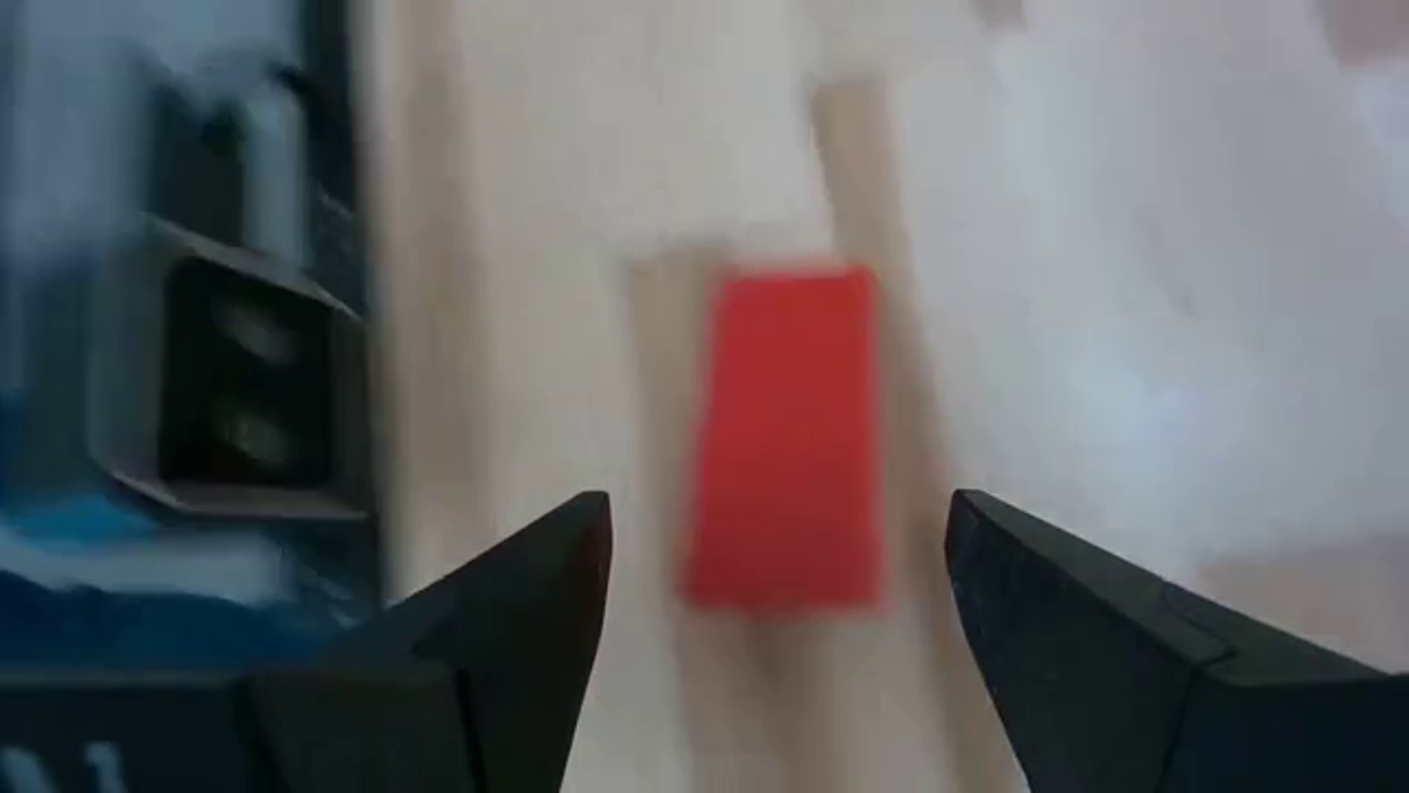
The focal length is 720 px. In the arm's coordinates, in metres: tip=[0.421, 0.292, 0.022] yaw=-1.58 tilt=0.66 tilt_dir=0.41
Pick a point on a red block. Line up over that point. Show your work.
Red block: at (784, 430)
Going straight down, the gripper lands at: (811, 531)
Gap right in the picture ≈ -0.001 m
Gap up in the picture ≈ 0.016 m
Picture right, in the arm's axes = (cos(yaw), sin(yaw)) = (cos(-1.58), sin(-1.58)) = (-0.009, -1.000)
Picture up, in the arm's axes = (-sin(yaw), cos(yaw)) = (1.000, -0.009)
Move = gap right · picture right + gap up · picture up = -0.001 · (-0.009, -1.000) + 0.016 · (1.000, -0.009) = (0.016, 0.001) m
Goal = tip + move = (0.421, 0.292) + (0.016, 0.001) = (0.437, 0.293) m
Length of the move = √(0.016² + 0.001²) = 0.016 m
Lined up already (within 0.02 m)? 0.016 < 0.02, so yes
